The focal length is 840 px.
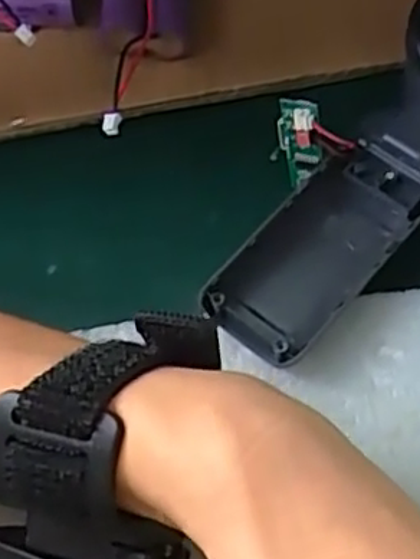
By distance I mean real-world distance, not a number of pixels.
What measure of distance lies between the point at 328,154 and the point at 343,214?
0.023 m

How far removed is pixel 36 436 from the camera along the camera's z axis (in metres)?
0.204

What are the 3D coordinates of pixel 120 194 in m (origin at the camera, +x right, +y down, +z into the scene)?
(-0.038, -0.036, 0.365)

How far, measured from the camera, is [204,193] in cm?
36.5

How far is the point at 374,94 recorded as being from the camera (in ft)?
1.181

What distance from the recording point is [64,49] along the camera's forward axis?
0.367m

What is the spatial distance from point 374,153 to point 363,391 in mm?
90

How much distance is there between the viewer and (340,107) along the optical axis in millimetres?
365

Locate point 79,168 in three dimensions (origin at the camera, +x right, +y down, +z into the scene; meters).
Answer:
(-0.054, -0.046, 0.365)

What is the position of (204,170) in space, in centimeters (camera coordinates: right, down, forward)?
(-0.2, -4.6, 36.4)

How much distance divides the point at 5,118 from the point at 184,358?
0.178 metres

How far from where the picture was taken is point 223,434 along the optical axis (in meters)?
0.192

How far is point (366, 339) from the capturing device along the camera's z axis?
291 mm

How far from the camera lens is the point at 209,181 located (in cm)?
36.5

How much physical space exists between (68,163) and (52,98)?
0.088 feet

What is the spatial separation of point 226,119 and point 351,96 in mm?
55

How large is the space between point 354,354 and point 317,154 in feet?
0.252

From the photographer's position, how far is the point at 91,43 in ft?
1.189
